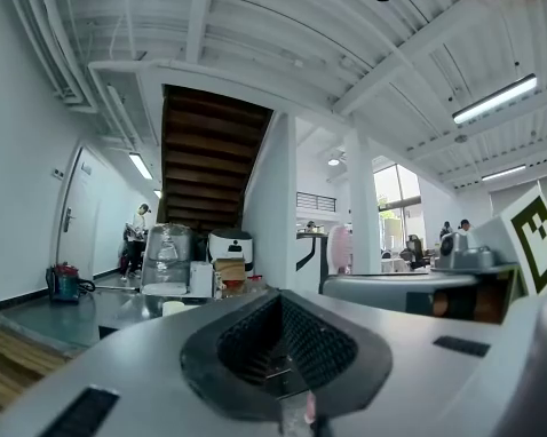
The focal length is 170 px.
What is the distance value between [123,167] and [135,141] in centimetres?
122.9

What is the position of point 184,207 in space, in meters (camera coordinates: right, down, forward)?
(-1.508, -0.167, 2.760)

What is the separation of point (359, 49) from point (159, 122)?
247.9cm

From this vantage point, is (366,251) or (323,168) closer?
(366,251)

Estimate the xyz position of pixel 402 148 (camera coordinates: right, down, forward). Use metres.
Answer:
(2.260, -1.200, 2.434)

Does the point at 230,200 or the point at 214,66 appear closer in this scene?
the point at 214,66

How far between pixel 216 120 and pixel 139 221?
297.6 centimetres

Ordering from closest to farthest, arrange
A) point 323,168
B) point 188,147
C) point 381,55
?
point 381,55 < point 188,147 < point 323,168

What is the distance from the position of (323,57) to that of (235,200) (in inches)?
91.57

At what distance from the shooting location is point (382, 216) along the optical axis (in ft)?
21.039

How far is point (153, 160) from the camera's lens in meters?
3.252

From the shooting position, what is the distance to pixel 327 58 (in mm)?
1222

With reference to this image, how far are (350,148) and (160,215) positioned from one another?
309.4 centimetres

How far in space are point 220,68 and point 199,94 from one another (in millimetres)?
471

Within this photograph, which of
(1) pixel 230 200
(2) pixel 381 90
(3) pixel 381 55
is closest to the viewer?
(3) pixel 381 55

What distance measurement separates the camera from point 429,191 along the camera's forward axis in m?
4.802

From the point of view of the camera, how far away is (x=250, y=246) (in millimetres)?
2155

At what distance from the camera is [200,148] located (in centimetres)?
202.5

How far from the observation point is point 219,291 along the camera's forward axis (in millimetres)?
1022

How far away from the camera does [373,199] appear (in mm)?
1793

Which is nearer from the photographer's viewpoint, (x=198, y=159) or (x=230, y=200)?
(x=198, y=159)

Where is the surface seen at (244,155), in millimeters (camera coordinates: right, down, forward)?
(-401, -857, 2223)

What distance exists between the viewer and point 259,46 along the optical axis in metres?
1.144
